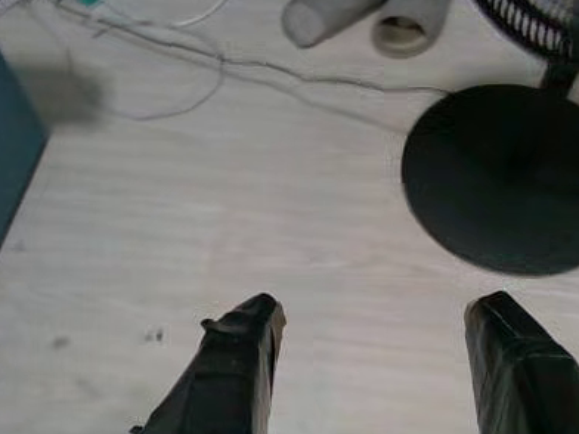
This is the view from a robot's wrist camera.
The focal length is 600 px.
> So how far away from us is the surface at <179, 433> in this picture? Reply in plain English.
It's about 6.7 centimetres away.
> So how far away from us is the surface at <355, 90> in this picture? Reply in plain English.
It's about 98.2 centimetres away.
> So how far away from us is the surface at <211, 163> in this picture? Reply in plain English.
It's about 92.9 centimetres away.
